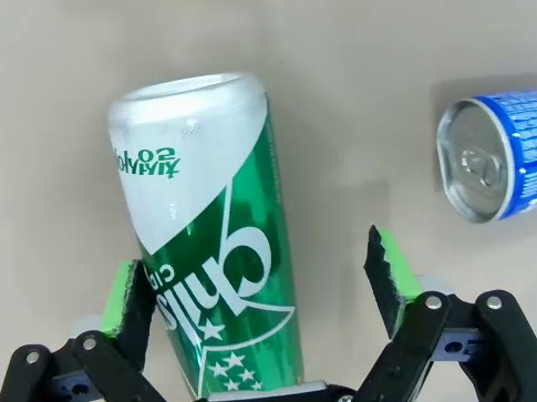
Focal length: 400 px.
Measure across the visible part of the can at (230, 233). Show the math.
Real span ≈ 4.5 cm
Opposite edges: (141, 247), (284, 225)
Apparent span = √((284 - 141)² + (247 - 225)²) = 145 px
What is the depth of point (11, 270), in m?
0.165
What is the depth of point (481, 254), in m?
0.187
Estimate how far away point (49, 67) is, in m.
0.145
